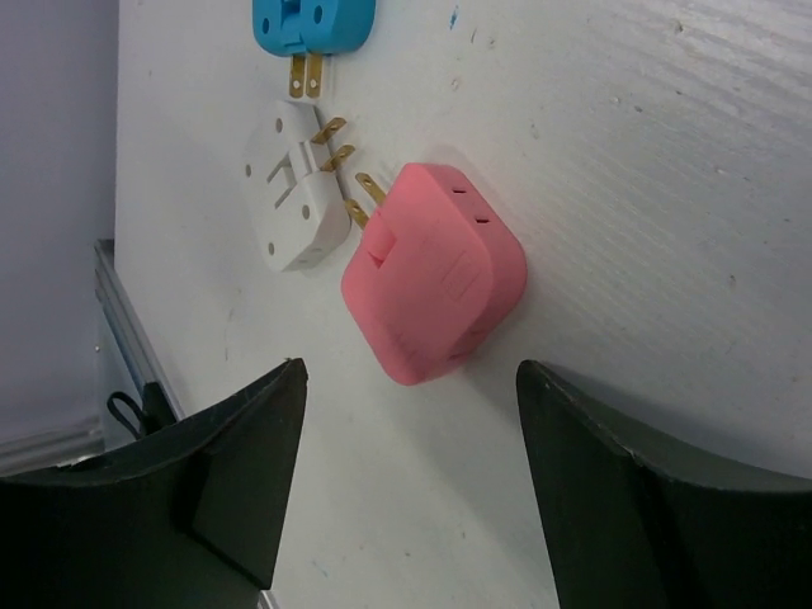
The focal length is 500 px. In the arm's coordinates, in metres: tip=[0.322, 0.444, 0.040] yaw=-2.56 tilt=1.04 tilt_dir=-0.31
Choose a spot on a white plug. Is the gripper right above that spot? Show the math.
White plug: at (293, 203)
Going straight down, the gripper lands at: (442, 365)
Error right in the image ≈ -0.081 m
Error up in the image ≈ 0.055 m
Image right, in the arm's axes = (cos(yaw), sin(yaw)) = (cos(-2.56), sin(-2.56)) = (-0.836, -0.549)
Image up, in the arm's axes = (-sin(yaw), cos(yaw)) = (0.549, -0.836)
Move = error right · image right + error up · image up = -0.081 · (-0.836, -0.549) + 0.055 · (0.549, -0.836) = (0.098, -0.002) m
New position = tip + move = (0.322, 0.444) + (0.098, -0.002) = (0.420, 0.442) m
Distance to move = √(0.098² + (-0.002)²) = 0.098 m
Lined up (within 0.02 m)? 0.098 ≥ 0.02, so no
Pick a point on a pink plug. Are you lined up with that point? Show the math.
Pink plug: at (435, 273)
Going straight down, the gripper lands at: (442, 365)
Error right in the image ≈ 0.000 m
Error up in the image ≈ 0.030 m
Image right, in the arm's axes = (cos(yaw), sin(yaw)) = (cos(-2.56), sin(-2.56)) = (-0.836, -0.549)
Image up, in the arm's axes = (-sin(yaw), cos(yaw)) = (0.549, -0.836)
Move = error right · image right + error up · image up = 0.000 · (-0.836, -0.549) + 0.030 · (0.549, -0.836) = (0.016, -0.025) m
New position = tip + move = (0.322, 0.444) + (0.016, -0.025) = (0.338, 0.419) m
Distance to move = √(0.016² + (-0.025)²) = 0.030 m
Lined up (within 0.02 m)? 0.030 ≥ 0.02, so no
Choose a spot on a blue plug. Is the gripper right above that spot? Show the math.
Blue plug: at (311, 23)
Going straight down, the gripper lands at: (442, 365)
Error right in the image ≈ -0.060 m
Error up in the image ≈ 0.117 m
Image right, in the arm's axes = (cos(yaw), sin(yaw)) = (cos(-2.56), sin(-2.56)) = (-0.836, -0.549)
Image up, in the arm's axes = (-sin(yaw), cos(yaw)) = (0.549, -0.836)
Move = error right · image right + error up · image up = -0.060 · (-0.836, -0.549) + 0.117 · (0.549, -0.836) = (0.114, -0.065) m
New position = tip + move = (0.322, 0.444) + (0.114, -0.065) = (0.436, 0.379) m
Distance to move = √(0.114² + (-0.065)²) = 0.131 m
Lined up (within 0.02 m)? 0.131 ≥ 0.02, so no
